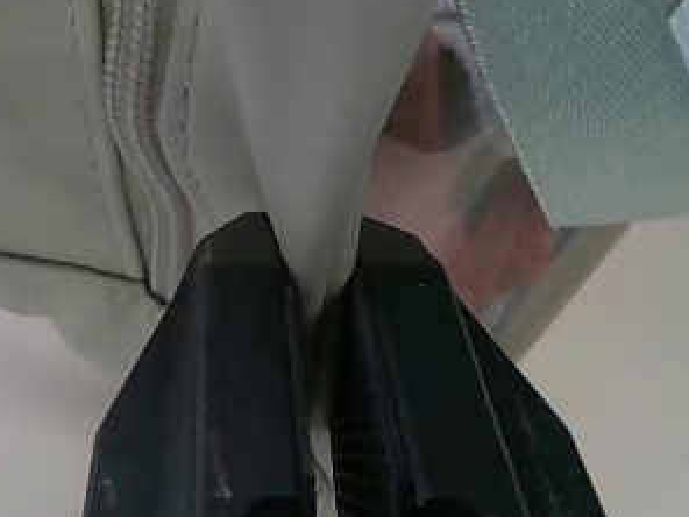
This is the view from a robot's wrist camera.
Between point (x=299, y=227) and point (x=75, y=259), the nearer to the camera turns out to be point (x=299, y=227).
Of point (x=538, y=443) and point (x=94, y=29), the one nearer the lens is point (x=538, y=443).
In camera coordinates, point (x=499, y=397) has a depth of 2.8in.
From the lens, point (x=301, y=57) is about 3.0in away.
